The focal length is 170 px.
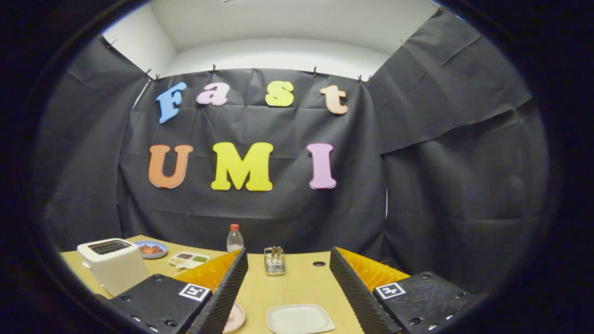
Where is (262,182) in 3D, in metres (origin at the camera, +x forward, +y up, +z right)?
(0.951, -0.099, -0.193)

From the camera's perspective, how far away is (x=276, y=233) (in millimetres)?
901

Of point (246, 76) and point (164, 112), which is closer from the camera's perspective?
point (164, 112)

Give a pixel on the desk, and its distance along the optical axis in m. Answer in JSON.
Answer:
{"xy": [295, 285], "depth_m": 0.435}

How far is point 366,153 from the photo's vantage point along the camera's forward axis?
3.469 ft

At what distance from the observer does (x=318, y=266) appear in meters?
0.60

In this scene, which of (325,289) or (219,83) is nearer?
(325,289)

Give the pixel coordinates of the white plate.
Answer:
(300, 320)

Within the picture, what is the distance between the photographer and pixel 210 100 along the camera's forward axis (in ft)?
3.22

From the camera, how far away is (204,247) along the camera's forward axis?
2.562 feet

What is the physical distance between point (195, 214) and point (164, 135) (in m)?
0.62

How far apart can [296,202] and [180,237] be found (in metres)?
0.74

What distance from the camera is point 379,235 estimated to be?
94.9cm

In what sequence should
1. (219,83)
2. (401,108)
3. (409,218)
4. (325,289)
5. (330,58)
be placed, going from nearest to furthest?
1. (325,289)
2. (409,218)
3. (401,108)
4. (219,83)
5. (330,58)

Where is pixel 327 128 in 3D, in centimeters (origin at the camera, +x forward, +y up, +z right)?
(108.9, 28.9, 20.0)

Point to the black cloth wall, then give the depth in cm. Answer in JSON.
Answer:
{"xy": [268, 218], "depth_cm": 90.6}

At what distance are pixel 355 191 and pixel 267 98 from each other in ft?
2.93

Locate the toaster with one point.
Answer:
[112,264]

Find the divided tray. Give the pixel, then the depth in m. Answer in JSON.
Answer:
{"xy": [189, 260], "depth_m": 0.510}

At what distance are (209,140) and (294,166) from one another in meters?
0.55

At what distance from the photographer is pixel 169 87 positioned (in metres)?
0.92

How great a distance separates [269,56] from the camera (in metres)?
1.21
